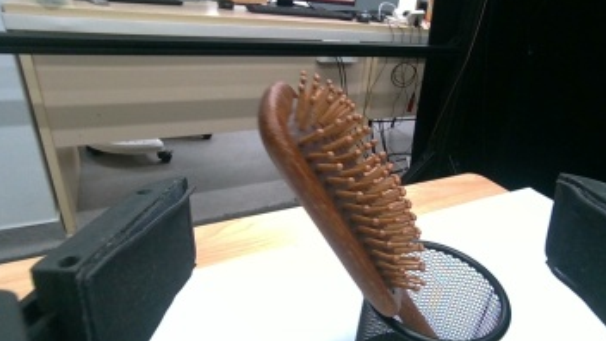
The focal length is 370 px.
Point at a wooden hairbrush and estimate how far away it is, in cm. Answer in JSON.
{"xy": [340, 178], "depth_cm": 15.6}
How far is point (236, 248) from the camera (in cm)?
40.9
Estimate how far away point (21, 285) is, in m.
0.336
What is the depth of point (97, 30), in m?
1.045
